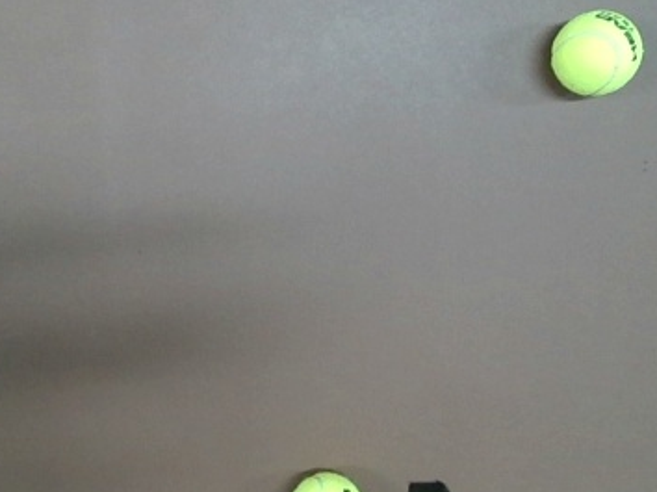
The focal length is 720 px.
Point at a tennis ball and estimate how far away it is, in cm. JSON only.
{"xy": [598, 49], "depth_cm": 54.8}
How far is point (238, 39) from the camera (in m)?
0.608
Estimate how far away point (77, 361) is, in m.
0.659
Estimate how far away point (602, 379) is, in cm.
65.1
